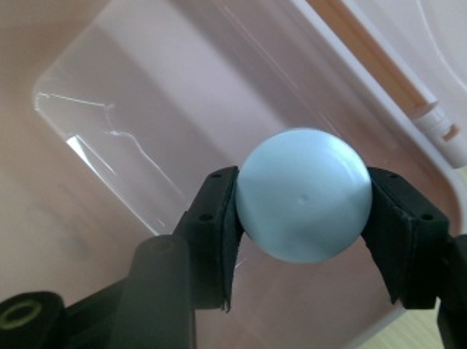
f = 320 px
**Looking at the picture, what's the actual width of the white ball at 304,191 in cm?**
4 centimetres

**depth of the white ball at 304,191
I need it in cm.**
9 centimetres

